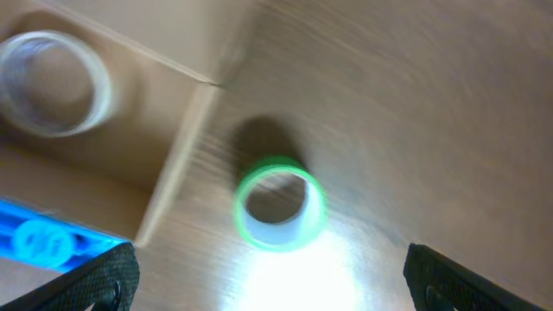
### Find the distance between the spot at (279, 87) and the camera. Give it in cm. A rough figure will do. Write numbers in words.
thirty centimetres

### what depth is the spot at (29, 55) at
Give it in cm. A rough figure will do. Write numbers in words.
twenty-six centimetres

### Along the viewing direction, how far away is the spot at (41, 55) (cm)? A rough figure will do. Write numbers in words.
twenty-six centimetres

### Say the depth of the spot at (308, 128). Give it in cm. A rough figure will do. Write numbers in words.
thirty-one centimetres

### Which is the closer of the two, the spot at (168, 16) or the spot at (311, 15)?
the spot at (168, 16)

